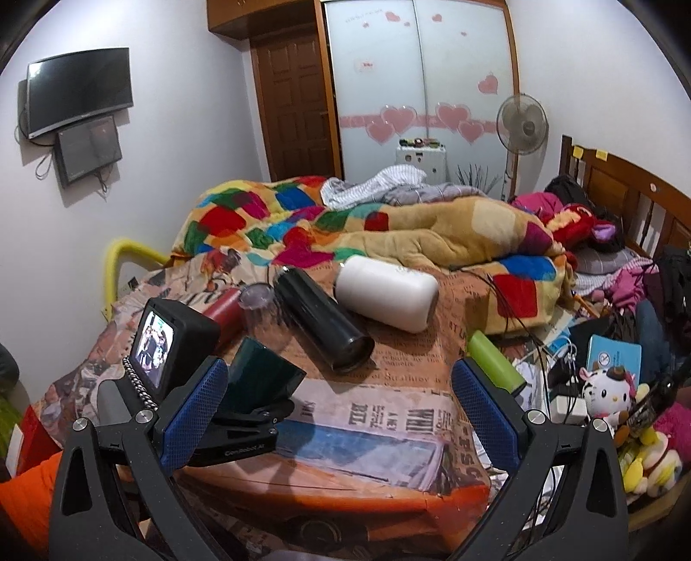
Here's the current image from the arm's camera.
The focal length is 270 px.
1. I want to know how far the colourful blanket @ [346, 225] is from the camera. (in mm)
845
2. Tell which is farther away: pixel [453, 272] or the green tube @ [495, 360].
pixel [453, 272]
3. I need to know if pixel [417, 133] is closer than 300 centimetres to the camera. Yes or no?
yes
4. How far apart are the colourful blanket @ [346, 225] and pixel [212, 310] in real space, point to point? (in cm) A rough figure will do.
57
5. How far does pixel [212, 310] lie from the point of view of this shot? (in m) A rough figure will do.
0.38
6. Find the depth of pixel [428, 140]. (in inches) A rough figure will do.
65
